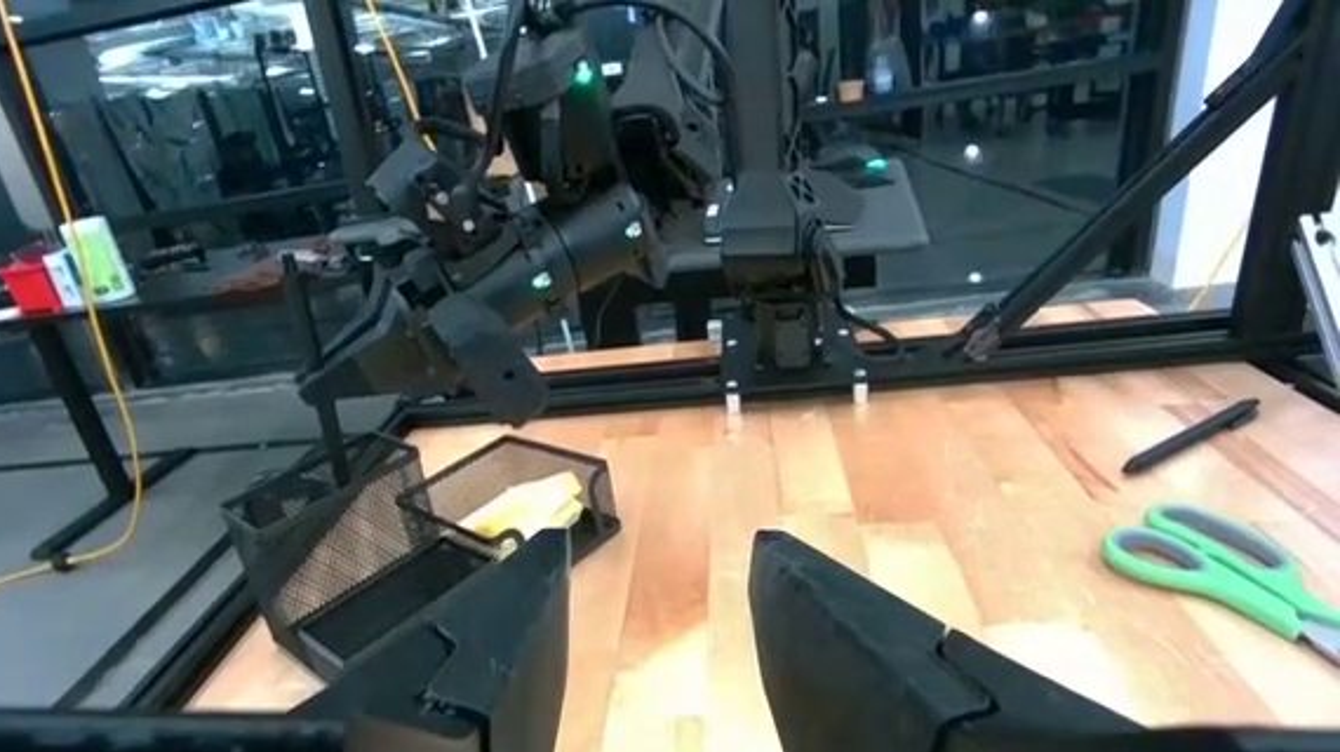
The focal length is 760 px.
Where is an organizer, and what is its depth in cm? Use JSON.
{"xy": [349, 562], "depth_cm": 44.7}
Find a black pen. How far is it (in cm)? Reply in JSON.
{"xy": [1237, 414], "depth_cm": 51.3}
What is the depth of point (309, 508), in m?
0.42
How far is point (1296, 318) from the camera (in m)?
0.57
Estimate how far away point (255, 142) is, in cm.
333.4
